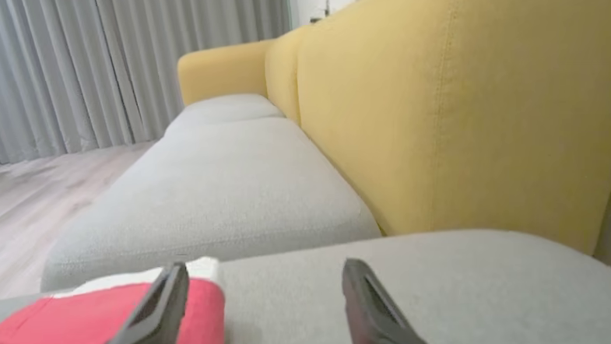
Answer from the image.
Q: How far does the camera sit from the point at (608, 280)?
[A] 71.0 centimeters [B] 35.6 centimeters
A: B
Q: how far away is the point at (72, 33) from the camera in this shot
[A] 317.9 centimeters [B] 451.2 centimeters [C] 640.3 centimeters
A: A
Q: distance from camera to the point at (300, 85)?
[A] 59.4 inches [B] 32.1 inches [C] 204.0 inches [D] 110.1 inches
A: A
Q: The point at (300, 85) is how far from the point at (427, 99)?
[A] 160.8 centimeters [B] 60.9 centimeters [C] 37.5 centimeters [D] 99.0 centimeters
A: D
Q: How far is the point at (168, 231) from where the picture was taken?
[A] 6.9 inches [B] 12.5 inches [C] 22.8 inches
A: C
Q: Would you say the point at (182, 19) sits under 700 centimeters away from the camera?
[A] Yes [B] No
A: A
